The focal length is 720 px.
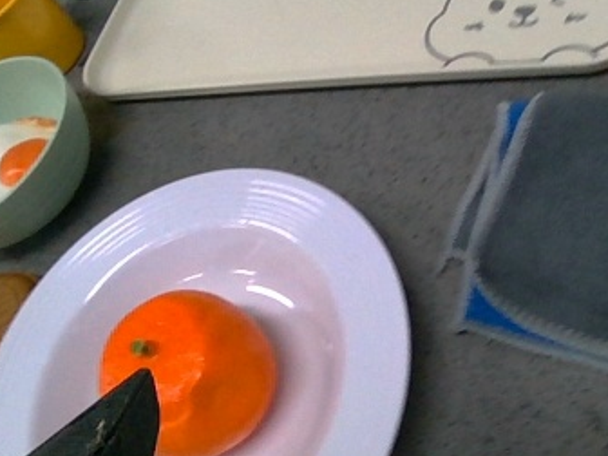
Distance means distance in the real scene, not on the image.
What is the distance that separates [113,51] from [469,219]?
329 millimetres

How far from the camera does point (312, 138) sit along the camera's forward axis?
42.7 centimetres

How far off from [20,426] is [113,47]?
0.302 meters

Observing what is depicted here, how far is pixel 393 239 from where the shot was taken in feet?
1.200

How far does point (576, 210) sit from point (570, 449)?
105 millimetres

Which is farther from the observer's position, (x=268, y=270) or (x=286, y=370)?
(x=268, y=270)

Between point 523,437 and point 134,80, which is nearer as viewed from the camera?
point 523,437

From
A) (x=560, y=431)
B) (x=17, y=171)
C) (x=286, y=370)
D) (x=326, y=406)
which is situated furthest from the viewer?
(x=17, y=171)

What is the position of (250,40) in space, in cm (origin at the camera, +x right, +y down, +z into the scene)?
(-3.5, -12.7, 49.3)

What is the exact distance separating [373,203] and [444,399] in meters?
0.117

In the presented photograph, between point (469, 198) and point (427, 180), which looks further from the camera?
point (427, 180)

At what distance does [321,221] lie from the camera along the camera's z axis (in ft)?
1.145

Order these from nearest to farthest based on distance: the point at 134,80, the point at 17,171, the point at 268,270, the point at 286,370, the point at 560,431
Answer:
the point at 560,431 < the point at 286,370 < the point at 268,270 < the point at 17,171 < the point at 134,80

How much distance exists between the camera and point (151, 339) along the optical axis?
1.019 feet

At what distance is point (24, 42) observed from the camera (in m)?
0.531

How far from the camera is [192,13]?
537 mm

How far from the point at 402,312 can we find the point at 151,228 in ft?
0.510

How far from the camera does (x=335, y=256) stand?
33.6cm

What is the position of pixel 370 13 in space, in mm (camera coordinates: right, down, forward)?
(43, -137, 459)

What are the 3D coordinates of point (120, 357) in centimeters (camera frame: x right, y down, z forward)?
(-7.6, 5.4, 31.0)

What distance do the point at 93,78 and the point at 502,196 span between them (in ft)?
1.063

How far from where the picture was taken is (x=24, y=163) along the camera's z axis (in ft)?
1.547

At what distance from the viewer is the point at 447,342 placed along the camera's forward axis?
323 millimetres
